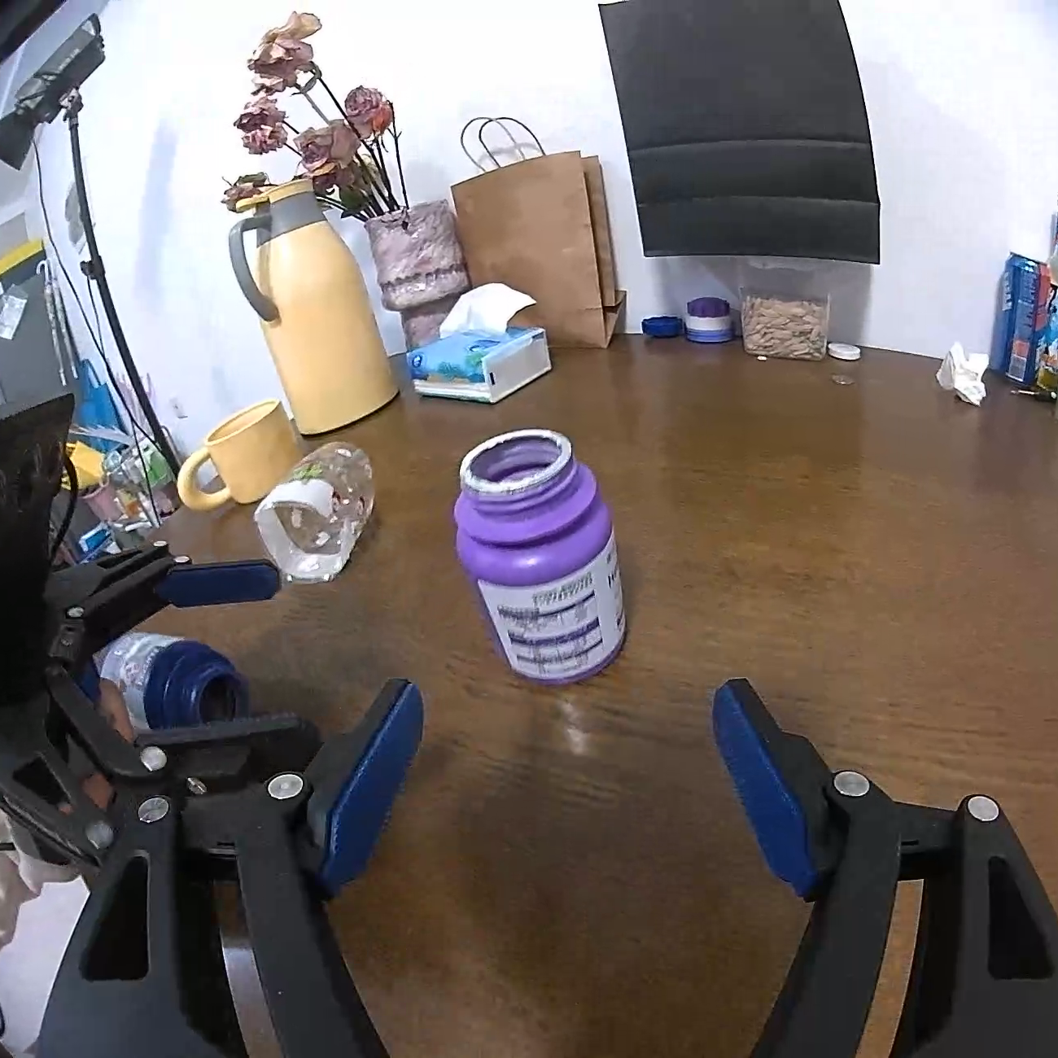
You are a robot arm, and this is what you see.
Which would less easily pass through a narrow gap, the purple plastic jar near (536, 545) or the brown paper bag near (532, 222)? the brown paper bag
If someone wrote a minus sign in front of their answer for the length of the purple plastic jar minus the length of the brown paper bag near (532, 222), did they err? no
